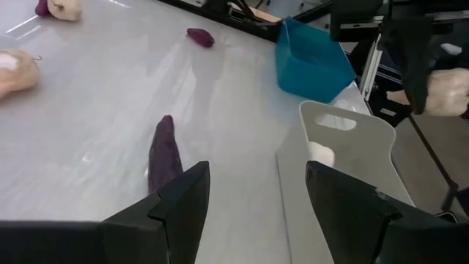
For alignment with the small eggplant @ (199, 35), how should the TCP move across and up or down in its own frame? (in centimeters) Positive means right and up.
[-8.2, 7.9]
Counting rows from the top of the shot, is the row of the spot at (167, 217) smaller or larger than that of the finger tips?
larger
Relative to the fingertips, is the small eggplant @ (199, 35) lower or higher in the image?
higher
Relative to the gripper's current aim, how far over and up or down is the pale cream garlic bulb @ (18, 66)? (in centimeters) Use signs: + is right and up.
[-24.2, 3.8]
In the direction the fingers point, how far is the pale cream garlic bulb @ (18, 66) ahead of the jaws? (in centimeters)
16.2
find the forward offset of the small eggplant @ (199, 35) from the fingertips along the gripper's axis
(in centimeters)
39.1
